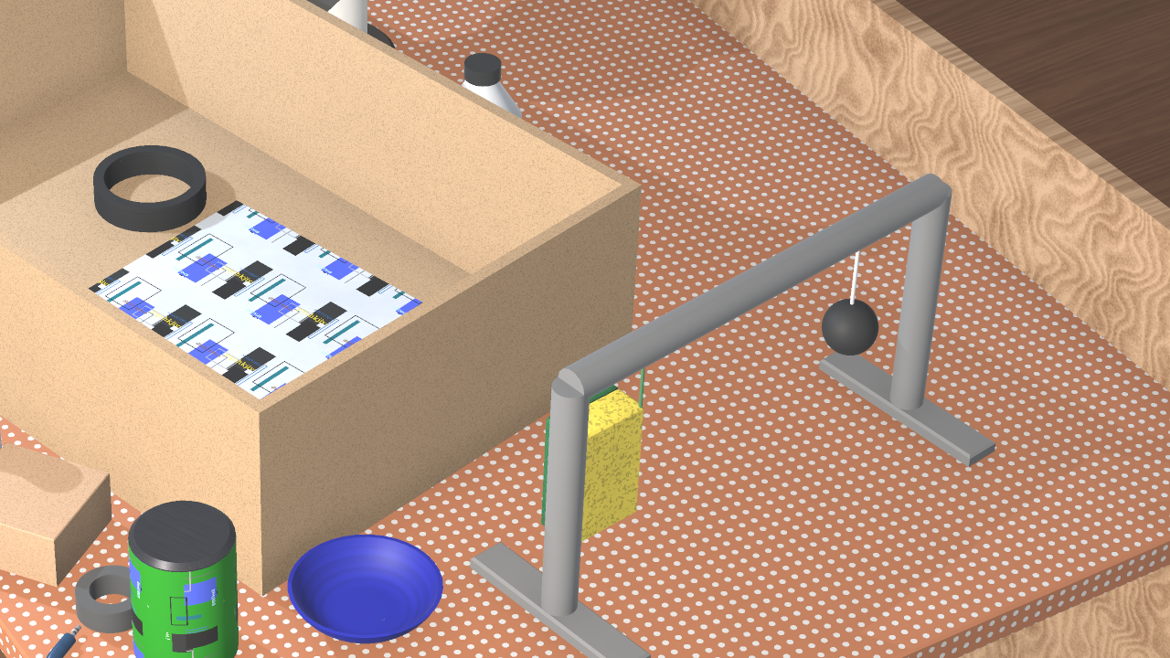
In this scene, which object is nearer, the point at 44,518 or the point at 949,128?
the point at 44,518

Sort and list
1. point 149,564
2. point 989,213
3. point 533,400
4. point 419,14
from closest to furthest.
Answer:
point 149,564
point 533,400
point 989,213
point 419,14

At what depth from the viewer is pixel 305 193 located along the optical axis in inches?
110.48

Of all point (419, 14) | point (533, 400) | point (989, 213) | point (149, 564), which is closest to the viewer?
point (149, 564)

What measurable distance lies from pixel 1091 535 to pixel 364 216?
2.234ft

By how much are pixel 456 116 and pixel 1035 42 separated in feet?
5.587

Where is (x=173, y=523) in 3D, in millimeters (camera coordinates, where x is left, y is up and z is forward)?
(285, -134, 2297)

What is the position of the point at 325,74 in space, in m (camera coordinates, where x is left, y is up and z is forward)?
(0.214, 0.210, 2.744)

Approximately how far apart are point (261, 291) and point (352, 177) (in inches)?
5.75

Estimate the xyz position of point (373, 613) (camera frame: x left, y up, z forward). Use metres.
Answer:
(0.152, -0.205, 2.389)

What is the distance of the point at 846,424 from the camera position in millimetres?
2594

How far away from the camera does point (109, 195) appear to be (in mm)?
2750

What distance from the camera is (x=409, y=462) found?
2472 mm

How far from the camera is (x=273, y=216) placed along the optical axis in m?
2.778

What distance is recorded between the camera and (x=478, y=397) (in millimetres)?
2504

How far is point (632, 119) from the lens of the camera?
9.594 ft

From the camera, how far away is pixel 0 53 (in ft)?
9.227

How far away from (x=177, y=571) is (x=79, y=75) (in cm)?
76.2

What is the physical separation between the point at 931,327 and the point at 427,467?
40.3 centimetres

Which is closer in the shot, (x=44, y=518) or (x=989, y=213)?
(x=44, y=518)

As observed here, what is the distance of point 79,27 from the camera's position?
2.872 metres

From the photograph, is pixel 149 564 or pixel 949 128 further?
pixel 949 128

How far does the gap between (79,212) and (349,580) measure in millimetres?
517
